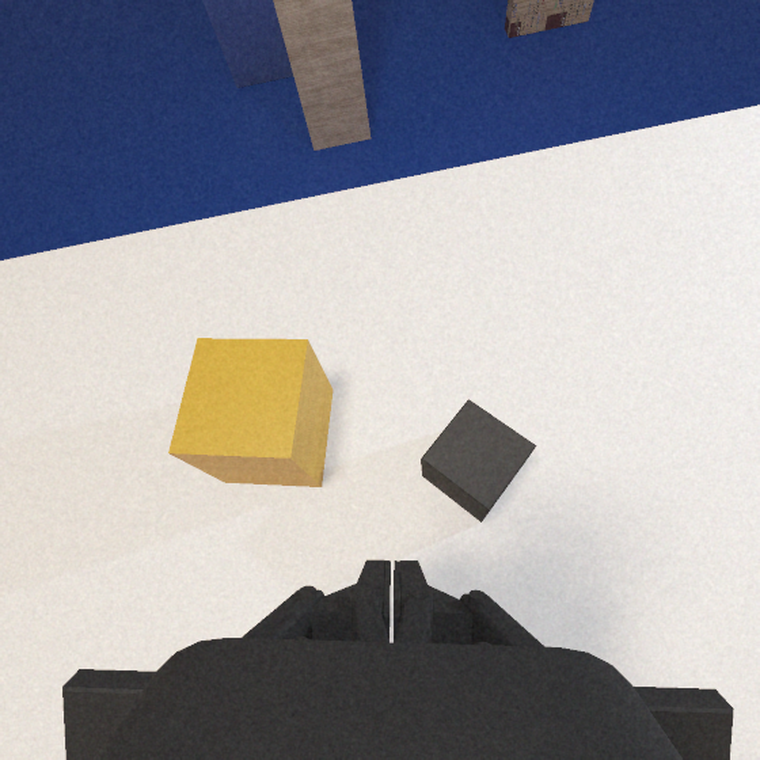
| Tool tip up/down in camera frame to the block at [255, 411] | up |
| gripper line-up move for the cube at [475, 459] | right by 3.8 cm / up by 2.0 cm |
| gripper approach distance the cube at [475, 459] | 7.3 cm |
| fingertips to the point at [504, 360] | right by 6.5 cm / up by 6.3 cm / forward by 13.8 cm |
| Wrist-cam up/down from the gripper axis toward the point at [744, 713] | down |
